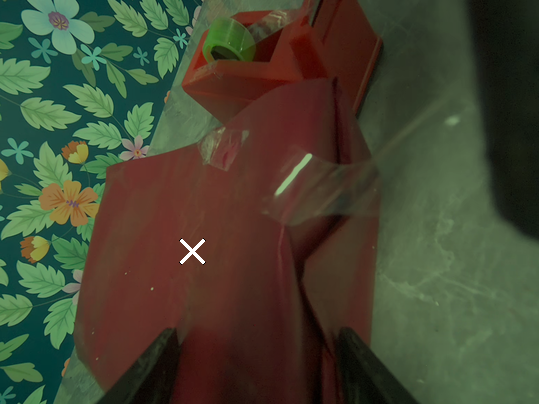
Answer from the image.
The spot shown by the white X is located 46mm from the end effector's fingertips.
